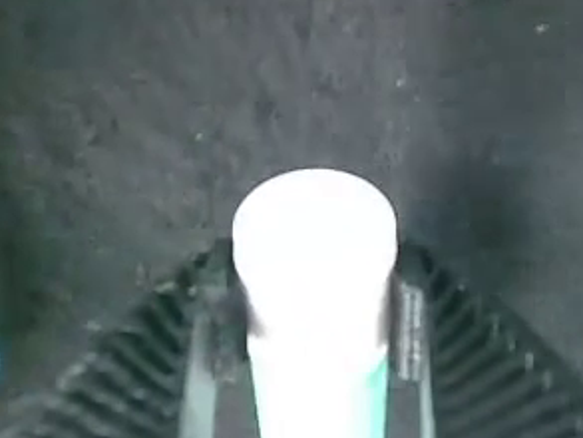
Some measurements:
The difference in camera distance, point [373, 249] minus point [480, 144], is -29 millimeters.
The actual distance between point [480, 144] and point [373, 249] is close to 40 millimeters.
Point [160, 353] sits 111 millimeters from the camera.
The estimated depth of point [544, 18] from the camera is 137 millimeters.
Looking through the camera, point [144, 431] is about 99 millimeters away.
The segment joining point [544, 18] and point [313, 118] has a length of 42 millimeters.
